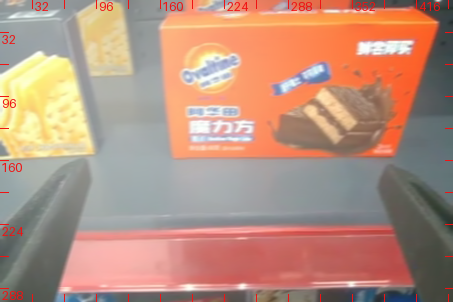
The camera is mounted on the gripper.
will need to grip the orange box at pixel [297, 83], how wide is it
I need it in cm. Close to 10.2 centimeters.
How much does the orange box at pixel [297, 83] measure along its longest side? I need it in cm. My estimate is 17.2 centimeters.
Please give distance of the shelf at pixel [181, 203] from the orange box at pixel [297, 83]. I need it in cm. Looks like 11.4 centimeters.
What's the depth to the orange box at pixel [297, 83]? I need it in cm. Roughly 25.5 centimeters from the viewpoint.
